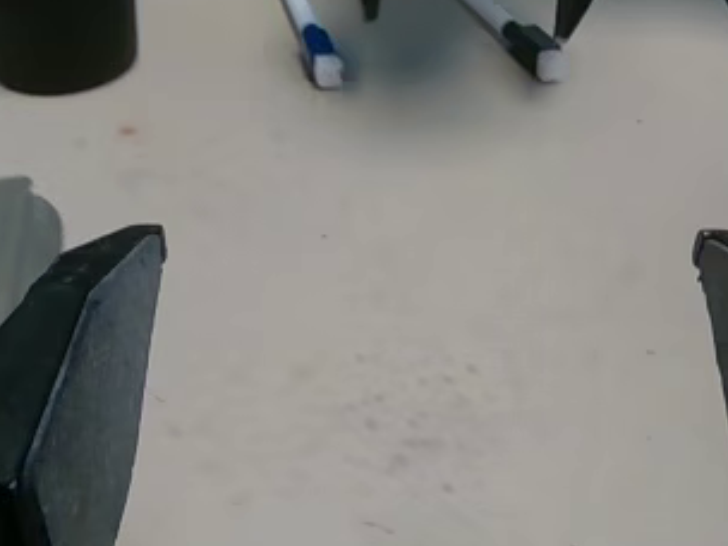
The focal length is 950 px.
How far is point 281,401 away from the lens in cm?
24.3

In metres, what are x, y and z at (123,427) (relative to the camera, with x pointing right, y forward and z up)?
(-0.026, 0.103, -0.016)

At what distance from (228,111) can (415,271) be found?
4.42 inches

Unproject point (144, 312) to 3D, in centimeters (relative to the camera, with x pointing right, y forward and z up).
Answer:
(-2.6, 11.2, -0.4)

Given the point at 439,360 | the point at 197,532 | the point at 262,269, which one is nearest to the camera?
the point at 197,532

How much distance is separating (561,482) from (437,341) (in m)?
0.052

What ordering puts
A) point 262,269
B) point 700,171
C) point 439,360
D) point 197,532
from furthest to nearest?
point 700,171
point 262,269
point 439,360
point 197,532

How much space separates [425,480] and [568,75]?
0.677 feet

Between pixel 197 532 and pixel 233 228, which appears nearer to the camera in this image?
pixel 197 532

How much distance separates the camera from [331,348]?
25.8 centimetres

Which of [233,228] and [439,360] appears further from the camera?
[233,228]

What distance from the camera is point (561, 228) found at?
0.297 m

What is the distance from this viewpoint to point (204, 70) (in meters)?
0.374

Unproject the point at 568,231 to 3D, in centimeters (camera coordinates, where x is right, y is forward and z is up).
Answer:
(6.4, 29.8, 1.4)

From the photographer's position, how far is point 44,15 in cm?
33.3

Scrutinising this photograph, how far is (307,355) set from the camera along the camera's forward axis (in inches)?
10.04

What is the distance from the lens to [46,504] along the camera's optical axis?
0.080 m

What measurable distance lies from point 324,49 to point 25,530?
1.011 ft

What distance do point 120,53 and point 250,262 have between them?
0.130 m

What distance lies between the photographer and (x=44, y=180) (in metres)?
0.315

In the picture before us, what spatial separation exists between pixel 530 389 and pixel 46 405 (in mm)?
180

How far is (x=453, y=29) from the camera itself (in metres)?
0.405

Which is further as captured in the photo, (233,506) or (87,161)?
(87,161)
